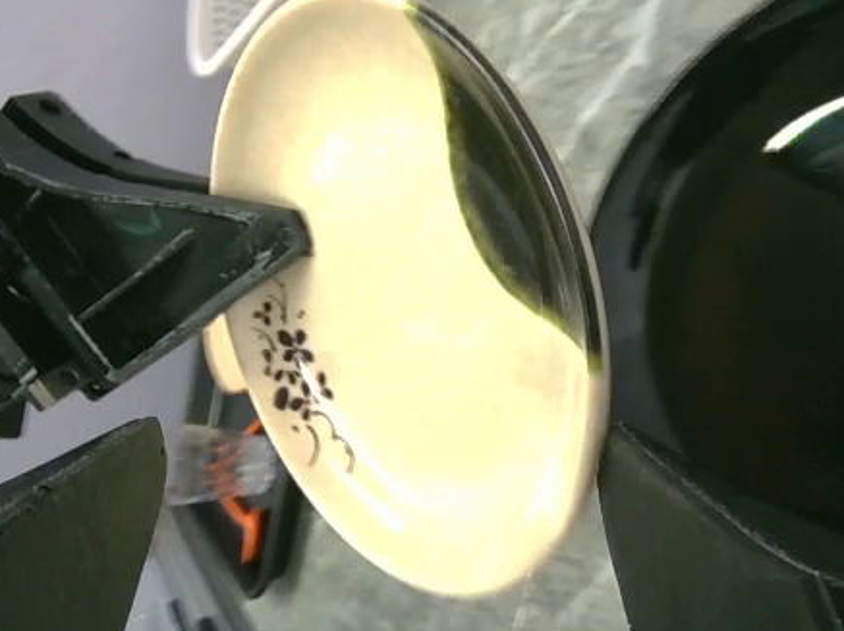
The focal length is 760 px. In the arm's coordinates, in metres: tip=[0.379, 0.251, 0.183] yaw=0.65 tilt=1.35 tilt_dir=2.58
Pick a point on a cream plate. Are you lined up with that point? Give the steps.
Cream plate: at (420, 359)
Where the gripper would land, going straight down: (532, 453)
Offset right in the image ~ -0.035 m
Offset up in the image ~ 0.029 m
Image right, in the arm's axes = (cos(yaw), sin(yaw)) = (cos(0.65), sin(0.65)) = (0.796, 0.605)
Image up, in the arm's axes = (-sin(yaw), cos(yaw)) = (-0.605, 0.796)
Move = offset right * image right + offset up * image up = -0.035 * (0.796, 0.605) + 0.029 * (-0.605, 0.796) = (-0.045, 0.002) m
Goal = tip + move = (0.379, 0.251) + (-0.045, 0.002) = (0.334, 0.253) m
Distance to move = sqrt((-0.045)**2 + 0.002**2) = 0.045 m
Lined up (within 0.02 m)? 0.045 >= 0.02, so no
